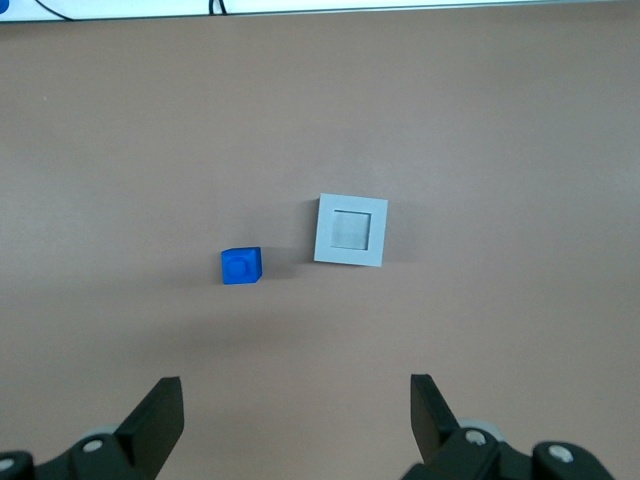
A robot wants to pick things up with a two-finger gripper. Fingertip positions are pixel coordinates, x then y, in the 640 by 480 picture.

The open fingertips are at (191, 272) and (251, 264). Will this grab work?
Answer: No

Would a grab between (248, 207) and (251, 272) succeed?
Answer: No

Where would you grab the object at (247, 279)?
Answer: [[217, 266], [265, 264]]

